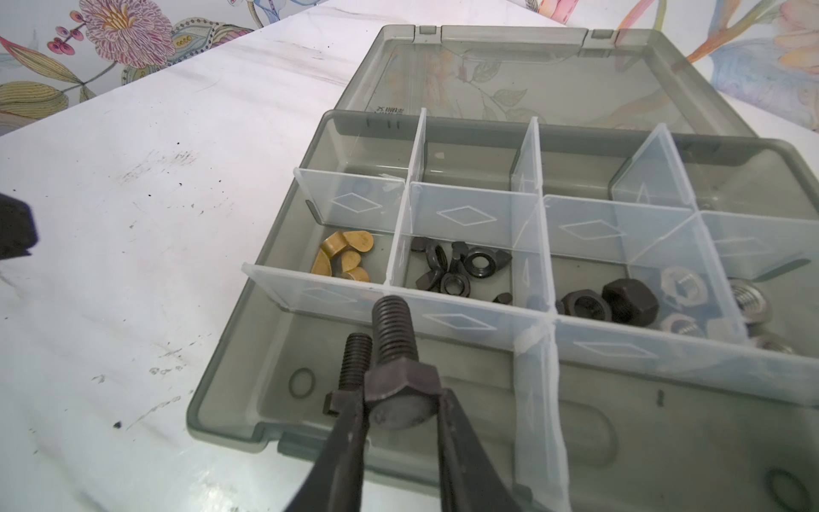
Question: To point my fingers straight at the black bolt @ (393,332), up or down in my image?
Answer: up

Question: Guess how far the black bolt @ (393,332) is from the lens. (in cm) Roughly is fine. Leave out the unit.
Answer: 10

